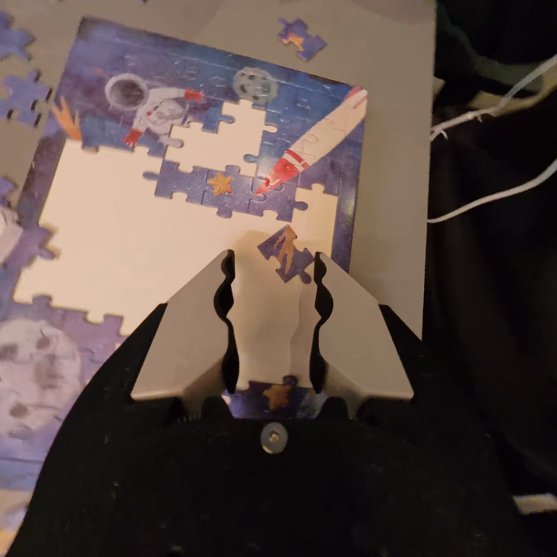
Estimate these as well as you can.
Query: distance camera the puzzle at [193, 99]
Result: 17 centimetres
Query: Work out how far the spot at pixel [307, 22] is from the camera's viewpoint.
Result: 19 centimetres
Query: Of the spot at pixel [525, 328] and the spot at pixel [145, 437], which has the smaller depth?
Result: the spot at pixel [145, 437]
